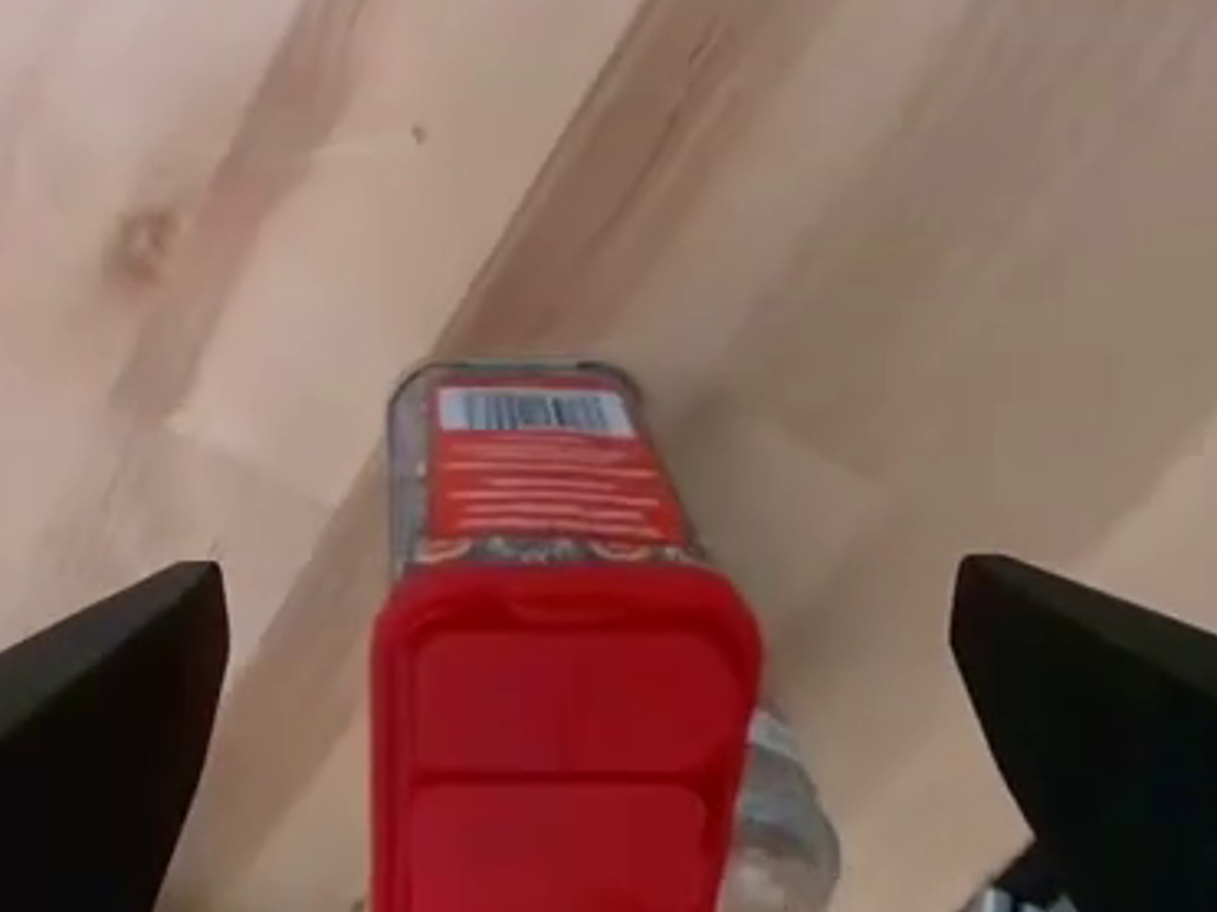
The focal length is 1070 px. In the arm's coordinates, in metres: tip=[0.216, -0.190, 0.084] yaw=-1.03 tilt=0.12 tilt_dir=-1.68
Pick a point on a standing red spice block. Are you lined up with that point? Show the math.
Standing red spice block: pixel (562, 729)
Spot straight below the gripper: (532, 468)
Error right in the image ~ 0.001 m
Error up in the image ~ -0.022 m
Image right, in the arm's axes = (cos(yaw), sin(yaw)) = (cos(-1.03), sin(-1.03)) = (0.515, -0.857)
Image up, in the arm's axes = (-sin(yaw), cos(yaw)) = (0.857, 0.515)
Move = error right * image right + error up * image up = 0.001 * (0.515, -0.857) + (-0.022) * (0.857, 0.515) = (-0.018, -0.012) m
New position = tip + move = (0.216, -0.190) + (-0.018, -0.012) = (0.198, -0.202) m
Distance to move = sqrt((-0.018)**2 + (-0.012)**2) = 0.022 m
Lined up (within 0.02 m)? 0.022 >= 0.02, so no
